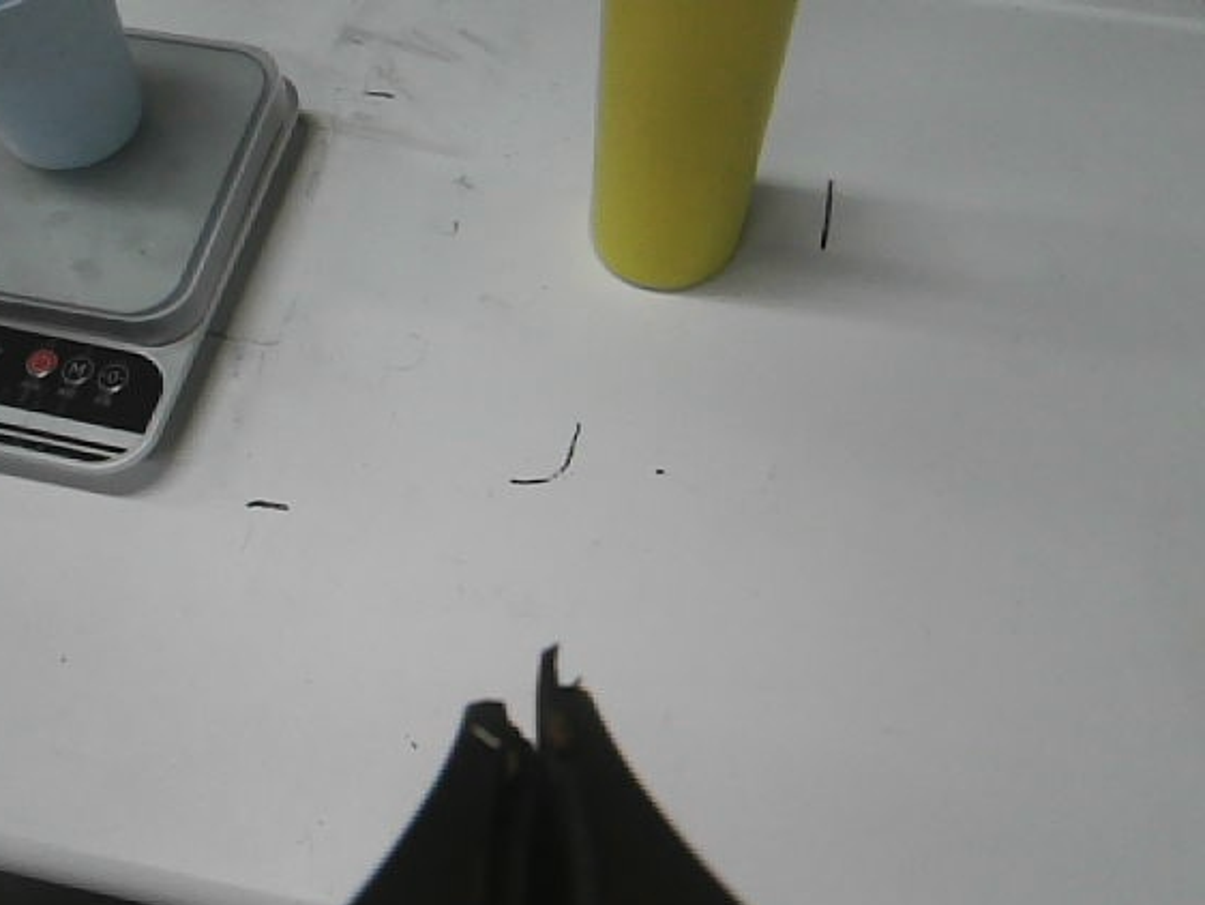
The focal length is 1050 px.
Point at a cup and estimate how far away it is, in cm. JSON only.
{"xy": [687, 69], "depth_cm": 30.8}
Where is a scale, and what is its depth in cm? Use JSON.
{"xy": [26, 312], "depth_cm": 40.8}
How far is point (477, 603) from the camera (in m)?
0.38
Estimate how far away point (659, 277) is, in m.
0.43
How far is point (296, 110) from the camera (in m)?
0.46
